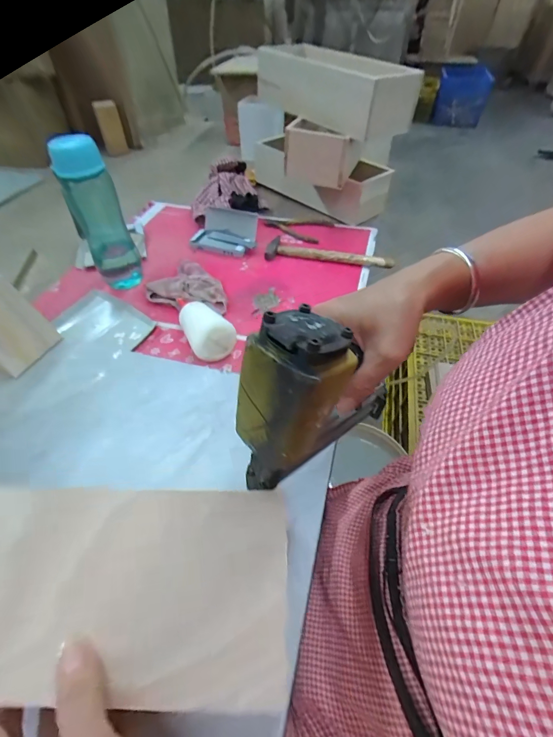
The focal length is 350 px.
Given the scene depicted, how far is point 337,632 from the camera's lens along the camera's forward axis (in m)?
0.304

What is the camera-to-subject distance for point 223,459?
0.398 metres

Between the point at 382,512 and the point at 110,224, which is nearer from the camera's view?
the point at 382,512

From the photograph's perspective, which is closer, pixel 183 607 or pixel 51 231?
pixel 183 607

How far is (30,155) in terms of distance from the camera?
104.3 centimetres

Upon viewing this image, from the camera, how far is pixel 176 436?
0.418 metres

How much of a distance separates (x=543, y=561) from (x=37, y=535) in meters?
0.301

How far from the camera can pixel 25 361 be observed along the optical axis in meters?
0.489

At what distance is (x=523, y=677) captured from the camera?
0.392 ft

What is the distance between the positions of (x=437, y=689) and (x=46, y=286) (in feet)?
2.731

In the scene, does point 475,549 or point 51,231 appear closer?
point 475,549

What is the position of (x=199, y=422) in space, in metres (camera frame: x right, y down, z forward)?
(-0.094, 0.066, 0.429)

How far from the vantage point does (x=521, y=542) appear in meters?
0.139

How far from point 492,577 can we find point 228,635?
16.3 centimetres

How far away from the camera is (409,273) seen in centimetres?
29.6

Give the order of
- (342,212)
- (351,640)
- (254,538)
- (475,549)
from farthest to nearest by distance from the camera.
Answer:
1. (342,212)
2. (351,640)
3. (254,538)
4. (475,549)

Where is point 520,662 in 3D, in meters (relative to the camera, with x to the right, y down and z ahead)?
(0.085, 0.102, 0.122)

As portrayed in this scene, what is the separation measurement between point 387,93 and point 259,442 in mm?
673

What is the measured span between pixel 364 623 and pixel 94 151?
66.1cm

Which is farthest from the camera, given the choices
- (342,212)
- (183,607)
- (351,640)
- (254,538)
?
(342,212)

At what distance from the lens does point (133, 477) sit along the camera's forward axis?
1.260ft

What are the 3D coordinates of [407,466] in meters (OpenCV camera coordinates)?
(0.151, 0.112, 0.404)

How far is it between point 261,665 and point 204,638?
0.038 metres
